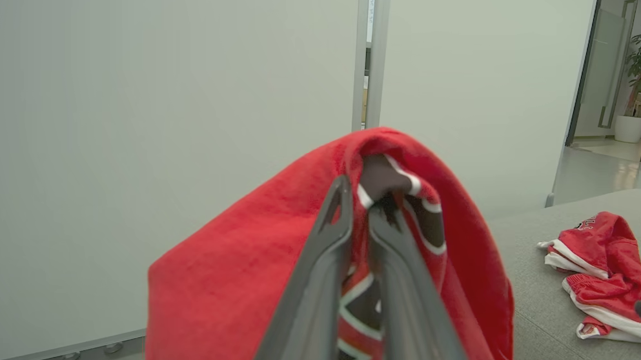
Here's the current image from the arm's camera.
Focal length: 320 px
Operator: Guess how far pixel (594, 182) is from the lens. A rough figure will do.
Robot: about 248 cm
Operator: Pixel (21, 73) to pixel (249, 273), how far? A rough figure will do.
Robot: about 69 cm
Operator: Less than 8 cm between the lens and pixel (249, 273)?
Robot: no
